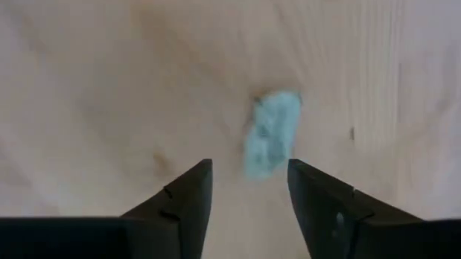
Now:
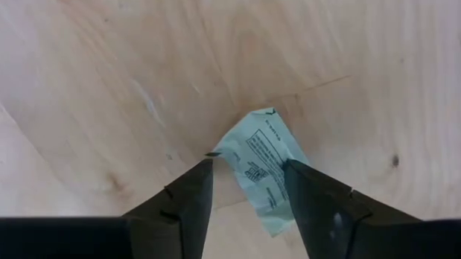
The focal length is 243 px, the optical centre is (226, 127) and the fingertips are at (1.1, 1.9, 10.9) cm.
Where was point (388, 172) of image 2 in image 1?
[347, 144]
